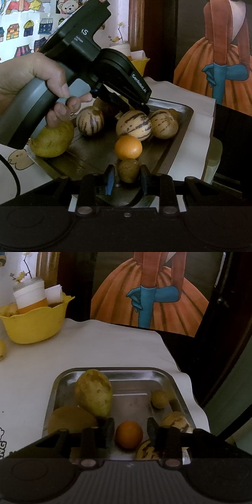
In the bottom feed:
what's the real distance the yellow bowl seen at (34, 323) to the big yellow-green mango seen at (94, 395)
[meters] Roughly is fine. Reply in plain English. Looks like 0.23 metres.
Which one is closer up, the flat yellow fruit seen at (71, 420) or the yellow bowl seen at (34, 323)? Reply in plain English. Pretty sure it's the flat yellow fruit.
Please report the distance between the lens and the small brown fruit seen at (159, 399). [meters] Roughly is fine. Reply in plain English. It's roughly 0.21 metres from the lens.
